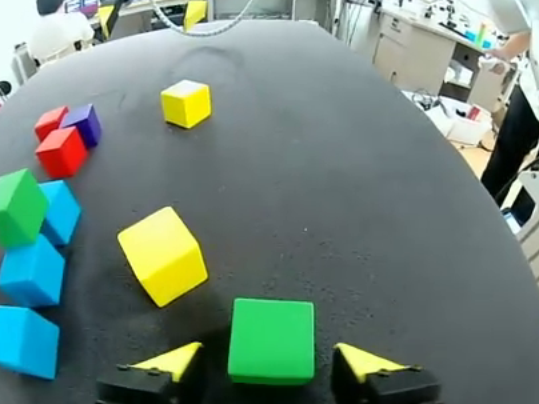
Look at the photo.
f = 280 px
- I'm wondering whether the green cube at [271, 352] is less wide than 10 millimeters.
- No
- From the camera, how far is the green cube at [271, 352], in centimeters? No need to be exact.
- 9 centimeters
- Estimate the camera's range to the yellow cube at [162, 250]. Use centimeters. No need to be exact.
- 11 centimeters
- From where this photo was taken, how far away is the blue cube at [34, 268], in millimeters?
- 106 millimeters
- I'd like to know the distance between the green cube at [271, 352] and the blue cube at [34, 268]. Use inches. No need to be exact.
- 5 inches
